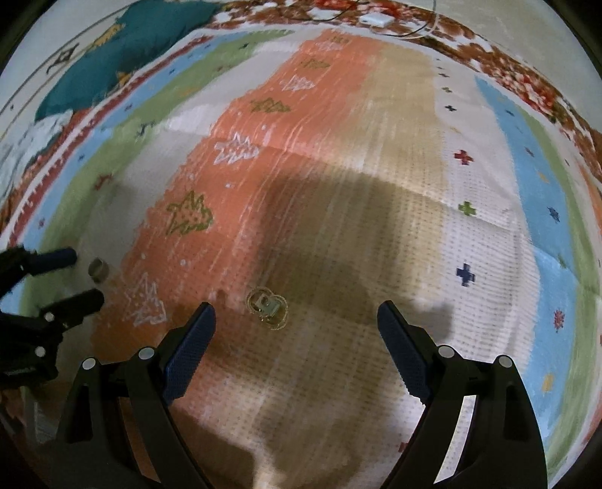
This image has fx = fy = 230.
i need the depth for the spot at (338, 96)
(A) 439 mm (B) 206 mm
B
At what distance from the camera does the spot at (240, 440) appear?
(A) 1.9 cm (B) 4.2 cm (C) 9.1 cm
C
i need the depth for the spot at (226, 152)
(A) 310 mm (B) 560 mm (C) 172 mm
C
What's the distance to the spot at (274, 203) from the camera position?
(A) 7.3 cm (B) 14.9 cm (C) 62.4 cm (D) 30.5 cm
B
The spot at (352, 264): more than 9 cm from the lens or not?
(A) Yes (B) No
A
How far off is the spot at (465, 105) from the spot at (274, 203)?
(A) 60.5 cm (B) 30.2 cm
B
